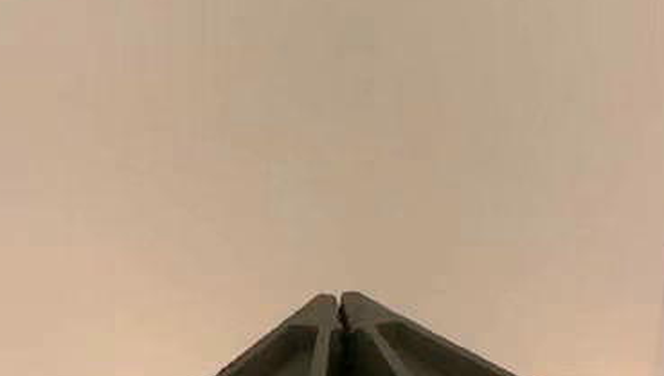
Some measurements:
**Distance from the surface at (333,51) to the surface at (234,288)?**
about 19.0 centimeters

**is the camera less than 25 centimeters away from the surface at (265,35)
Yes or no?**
no

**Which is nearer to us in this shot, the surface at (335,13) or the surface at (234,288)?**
the surface at (335,13)

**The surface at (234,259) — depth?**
about 54.6 centimeters

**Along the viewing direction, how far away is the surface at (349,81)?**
about 49.2 centimeters

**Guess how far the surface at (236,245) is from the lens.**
about 54.1 centimeters

